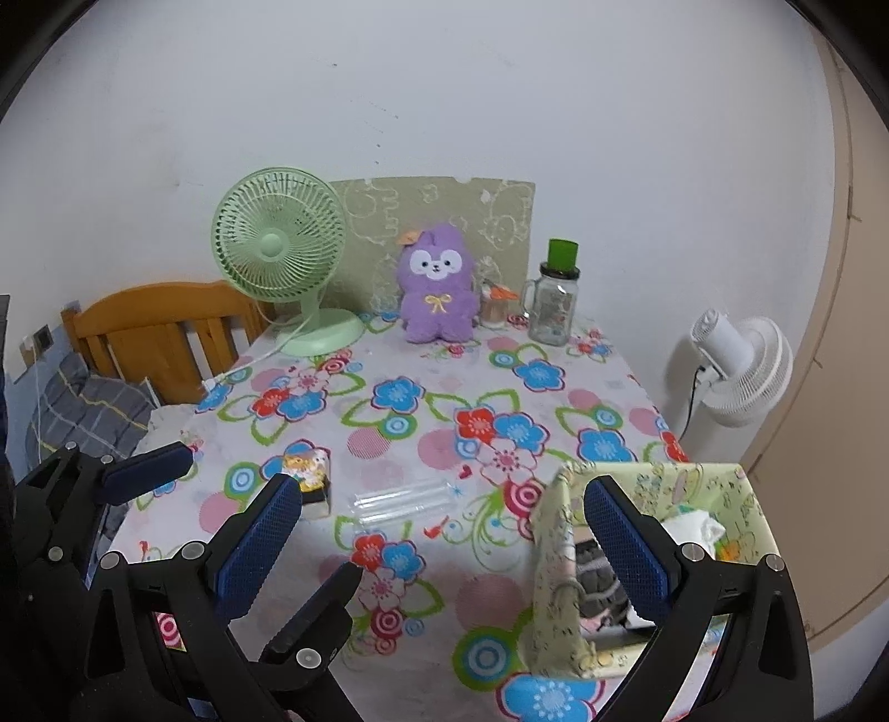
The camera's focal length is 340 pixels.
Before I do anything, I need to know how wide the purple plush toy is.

5.0 in.

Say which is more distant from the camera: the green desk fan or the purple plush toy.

The purple plush toy.

